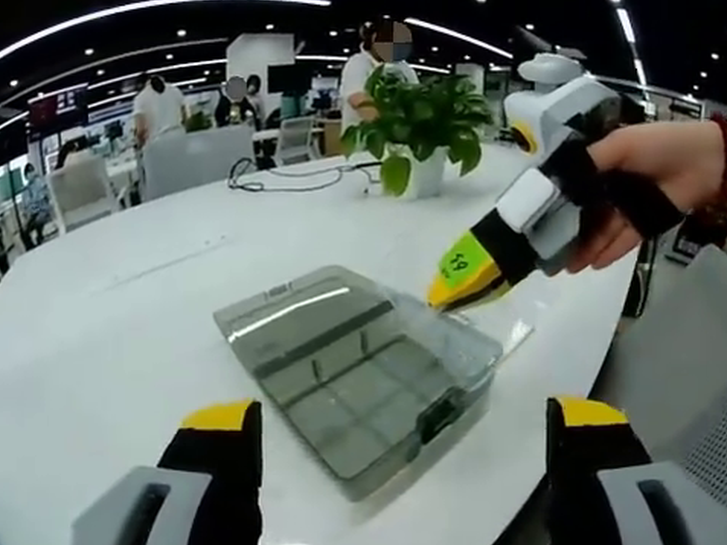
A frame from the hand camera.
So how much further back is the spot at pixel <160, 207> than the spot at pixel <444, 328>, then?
~54.1 centimetres
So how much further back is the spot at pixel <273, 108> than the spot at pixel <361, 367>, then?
~367.3 centimetres
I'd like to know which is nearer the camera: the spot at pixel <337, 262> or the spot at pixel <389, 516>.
the spot at pixel <389, 516>
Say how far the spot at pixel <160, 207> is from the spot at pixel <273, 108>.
~382.8 centimetres
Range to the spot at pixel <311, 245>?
~52.1 centimetres
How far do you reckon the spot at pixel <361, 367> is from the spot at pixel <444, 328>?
~8.2 centimetres
